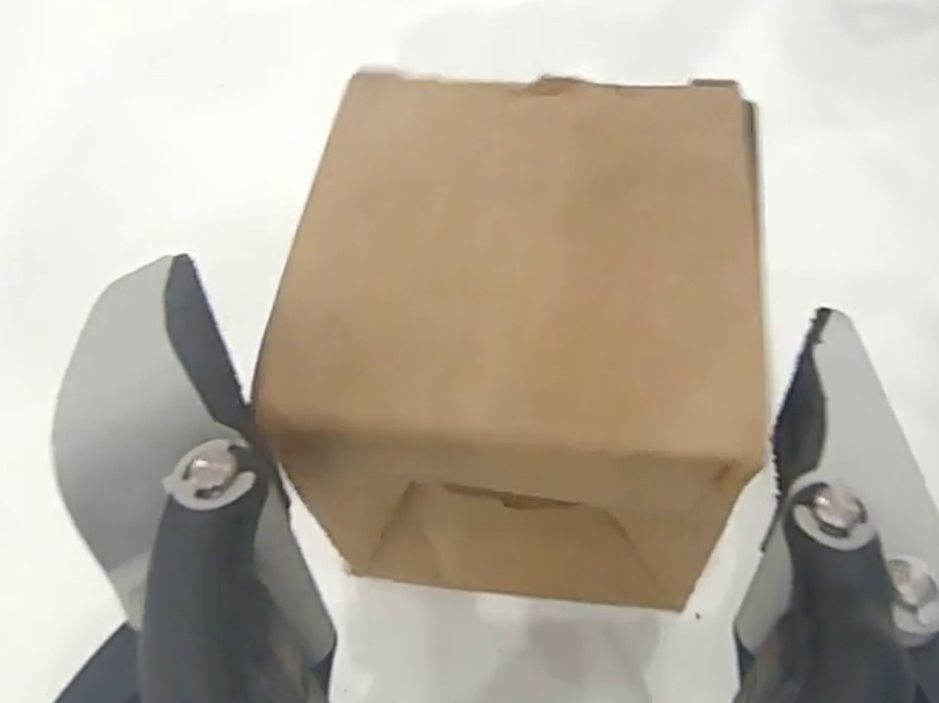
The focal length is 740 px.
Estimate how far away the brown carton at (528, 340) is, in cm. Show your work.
Actual span ≈ 7.1 cm
Edge pixels: (265, 332), (763, 348)
Span in the image = √((763 − 265)² + (348 − 332)²) = 498 px
Distance = focal length × actual span / span in the image = 740 × 7.1 / 498 = 10.6 cm
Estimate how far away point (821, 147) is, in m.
0.24
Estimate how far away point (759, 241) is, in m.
0.11
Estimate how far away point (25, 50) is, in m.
0.30
